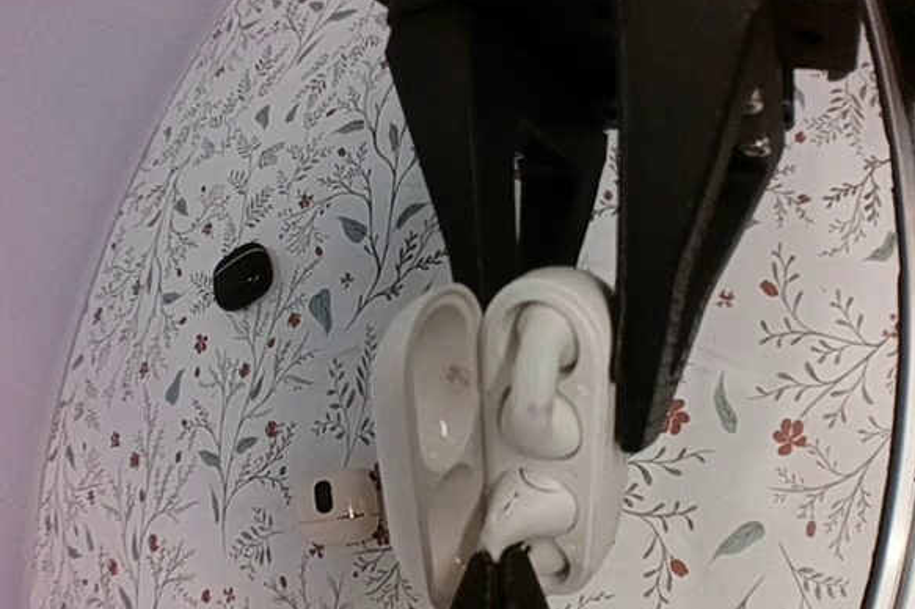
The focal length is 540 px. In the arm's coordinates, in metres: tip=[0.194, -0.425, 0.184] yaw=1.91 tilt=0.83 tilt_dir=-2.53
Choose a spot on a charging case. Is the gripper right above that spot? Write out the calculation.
Charging case: pixel (444, 355)
Spot straight below the gripper: (603, 516)
Gap right in the image ≈ -0.002 m
Gap up in the image ≈ 0.038 m
Image right, in the arm's axes = (cos(yaw), sin(yaw)) = (cos(1.91), sin(1.91)) = (-0.333, 0.943)
Image up, in the arm's axes = (-sin(yaw), cos(yaw)) = (-0.943, -0.333)
Move = gap right · image right + gap up · image up = -0.002 · (-0.333, 0.943) + 0.038 · (-0.943, -0.333) = (-0.035, -0.015) m
Target = tip + move = (0.194, -0.425) + (-0.035, -0.015) = (0.159, -0.440) m
Distance to move = √((-0.035)² + (-0.015)²) = 0.038 m
Lined up (within 0.02 m)? 0.038 ≥ 0.02, so no
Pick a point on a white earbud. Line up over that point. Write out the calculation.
White earbud: pixel (542, 429)
Spot straight below the gripper: (603, 516)
Gap right in the image ≈ 0.012 m (measured in the arm's xy plane; from this camera angle, the point appears left of the landing spot)
Gap up in the image ≈ 0.026 m
Image right, in the arm's axes = (cos(yaw), sin(yaw)) = (cos(1.91), sin(1.91)) = (-0.333, 0.943)
Image up, in the arm's axes = (-sin(yaw), cos(yaw)) = (-0.943, -0.333)
Move = gap right · image right + gap up · image up = 0.012 · (-0.333, 0.943) + 0.026 · (-0.943, -0.333) = (-0.029, 0.003) m
Target = tip + move = (0.194, -0.425) + (-0.029, 0.003) = (0.165, -0.422) m
Distance to move = √((-0.029)² + 0.003²) = 0.029 m
Lined up before moving (within 0.02 m)? 0.029 ≥ 0.02, so no
